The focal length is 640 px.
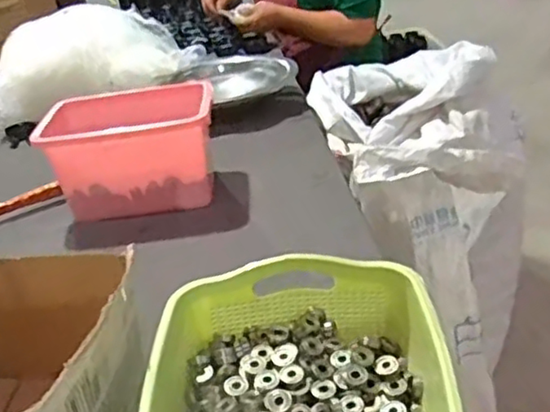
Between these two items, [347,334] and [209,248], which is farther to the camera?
[209,248]

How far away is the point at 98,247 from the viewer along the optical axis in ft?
3.065

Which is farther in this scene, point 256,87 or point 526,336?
point 526,336

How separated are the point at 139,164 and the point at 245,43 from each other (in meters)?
1.041

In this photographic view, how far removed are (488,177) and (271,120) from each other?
0.615 m

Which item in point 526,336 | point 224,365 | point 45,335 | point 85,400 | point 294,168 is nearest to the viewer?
point 85,400

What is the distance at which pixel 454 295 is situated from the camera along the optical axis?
3.454 feet

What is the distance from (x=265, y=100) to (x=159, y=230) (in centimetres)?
60.2

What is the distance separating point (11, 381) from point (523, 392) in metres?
1.273

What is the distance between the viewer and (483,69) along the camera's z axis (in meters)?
1.438

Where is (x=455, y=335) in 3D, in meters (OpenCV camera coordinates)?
(0.308, 0.222, 1.074)

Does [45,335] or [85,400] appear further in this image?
[45,335]

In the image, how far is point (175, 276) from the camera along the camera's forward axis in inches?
34.41

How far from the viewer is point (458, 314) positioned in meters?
1.069

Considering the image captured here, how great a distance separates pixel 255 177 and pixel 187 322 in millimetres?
513

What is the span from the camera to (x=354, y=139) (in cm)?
141.7

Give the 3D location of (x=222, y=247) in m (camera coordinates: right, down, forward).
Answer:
(-0.075, 0.062, 0.920)

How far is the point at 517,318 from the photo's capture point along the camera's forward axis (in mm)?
1578

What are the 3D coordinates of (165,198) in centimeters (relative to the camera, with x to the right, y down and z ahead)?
(-17.1, -1.0, 99.5)

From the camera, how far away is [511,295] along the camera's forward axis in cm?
156.9

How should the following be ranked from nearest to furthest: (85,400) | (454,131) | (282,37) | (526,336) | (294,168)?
(85,400) < (294,168) < (454,131) < (526,336) < (282,37)

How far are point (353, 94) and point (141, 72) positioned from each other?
0.595m

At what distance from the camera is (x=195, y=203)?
3.304 feet
